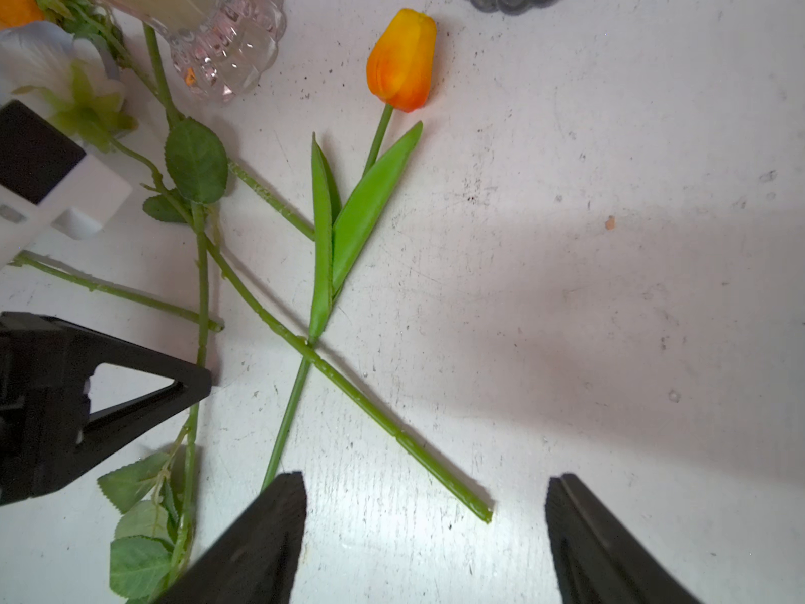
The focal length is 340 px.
1. Which would be the incorrect pick if the instruction was 'take the one on the right in this view', the long stem located at (94, 286) or the orange tulip located at (400, 61)?
The long stem
2. If the long stem located at (94, 286) and the orange tulip located at (400, 61) were both pushed rightward across the camera's view, which of the orange tulip located at (400, 61) or the long stem located at (94, 286) would be in the lead?
The orange tulip
3. Reading the photo row by row from the top, which of the orange tulip located at (400, 61) or the long stem located at (94, 286) would you reach first?
The orange tulip
4. Stretching a string straight from the camera to each, which of the orange tulip located at (400, 61) or the long stem located at (94, 286) needs more string?
The long stem
5. If the long stem located at (94, 286) and the orange tulip located at (400, 61) were slid sideways until both sat on one line of sight from the camera, which would be hidden behind the other, the orange tulip located at (400, 61) or the long stem located at (94, 286)?
The long stem
